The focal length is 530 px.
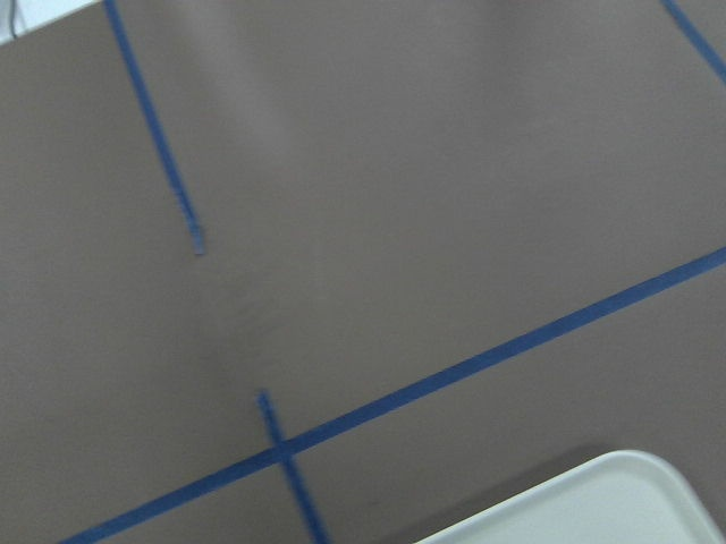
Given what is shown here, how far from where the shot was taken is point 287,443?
1.148 feet

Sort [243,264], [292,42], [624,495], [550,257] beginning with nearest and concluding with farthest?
1. [624,495]
2. [550,257]
3. [243,264]
4. [292,42]

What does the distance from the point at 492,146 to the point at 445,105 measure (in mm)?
48

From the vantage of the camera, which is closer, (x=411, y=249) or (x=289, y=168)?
(x=411, y=249)

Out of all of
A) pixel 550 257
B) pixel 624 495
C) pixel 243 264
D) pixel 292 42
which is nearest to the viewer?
pixel 624 495

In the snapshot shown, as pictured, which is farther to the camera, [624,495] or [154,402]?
[154,402]

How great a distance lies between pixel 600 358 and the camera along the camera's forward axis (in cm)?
34.0

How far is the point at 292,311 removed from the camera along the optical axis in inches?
14.59

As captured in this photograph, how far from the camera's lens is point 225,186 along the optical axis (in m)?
0.400

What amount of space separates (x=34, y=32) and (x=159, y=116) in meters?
0.153

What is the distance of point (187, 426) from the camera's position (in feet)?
1.186

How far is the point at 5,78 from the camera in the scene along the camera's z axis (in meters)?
0.446

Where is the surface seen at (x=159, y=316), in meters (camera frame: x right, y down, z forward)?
(-0.147, 0.030, 0.381)

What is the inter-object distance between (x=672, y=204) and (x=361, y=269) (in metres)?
0.217

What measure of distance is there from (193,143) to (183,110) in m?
0.031

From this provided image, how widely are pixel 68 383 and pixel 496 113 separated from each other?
1.205 ft

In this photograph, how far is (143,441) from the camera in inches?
14.28

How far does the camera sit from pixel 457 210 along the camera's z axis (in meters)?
0.375

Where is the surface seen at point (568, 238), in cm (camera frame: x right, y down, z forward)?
(14.1, -2.5, 36.1)

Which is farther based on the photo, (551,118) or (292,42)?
(292,42)

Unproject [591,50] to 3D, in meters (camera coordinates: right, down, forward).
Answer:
(0.170, -0.168, 0.393)

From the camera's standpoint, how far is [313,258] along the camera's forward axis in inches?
14.89

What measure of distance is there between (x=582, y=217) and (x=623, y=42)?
143 mm
